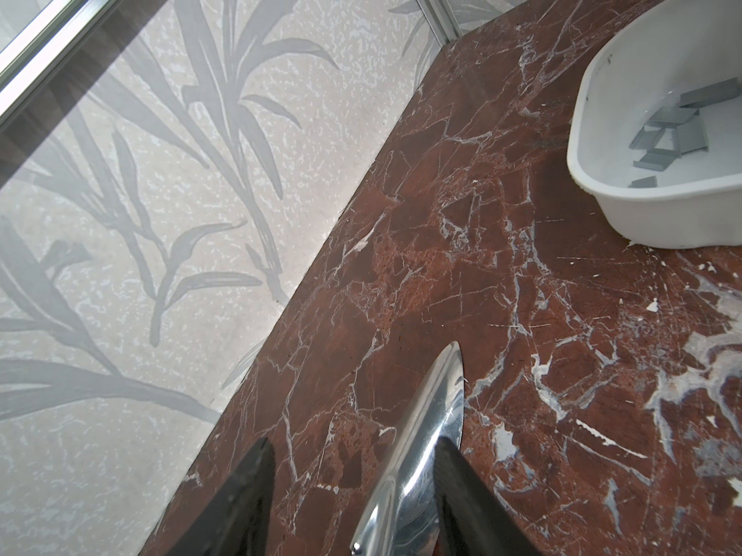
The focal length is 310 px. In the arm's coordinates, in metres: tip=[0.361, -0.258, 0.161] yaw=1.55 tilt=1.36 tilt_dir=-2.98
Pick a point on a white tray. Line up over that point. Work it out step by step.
White tray: at (723, 198)
Going straight down, the gripper lands at: (530, 536)
Offset right in the image ≈ 0.146 m
Offset up in the image ≈ 0.088 m
Image right, in the arm's axes = (cos(yaw), sin(yaw)) = (cos(1.55), sin(1.55)) = (0.021, 1.000)
Image up, in the arm's axes = (-sin(yaw), cos(yaw)) = (-1.000, 0.021)
Move = offset right * image right + offset up * image up = 0.146 * (0.021, 1.000) + 0.088 * (-1.000, 0.021) = (-0.085, 0.148) m
Goal = tip + move = (0.361, -0.258) + (-0.085, 0.148) = (0.276, -0.110) m
Length of the move = sqrt((-0.085)^2 + 0.148^2) = 0.171 m
Already lined up (within 0.02 m)? 0.171 >= 0.02, so no
